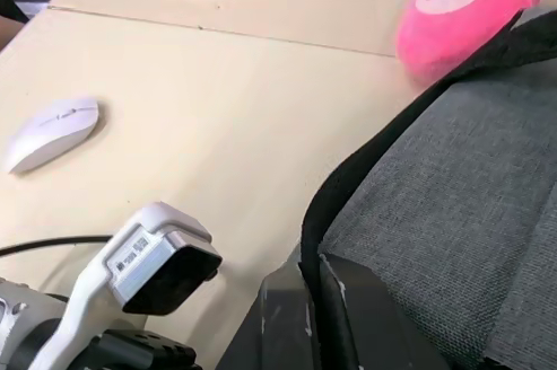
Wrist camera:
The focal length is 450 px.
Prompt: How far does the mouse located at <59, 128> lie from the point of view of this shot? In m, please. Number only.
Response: 0.408

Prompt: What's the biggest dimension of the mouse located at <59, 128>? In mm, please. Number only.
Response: 107

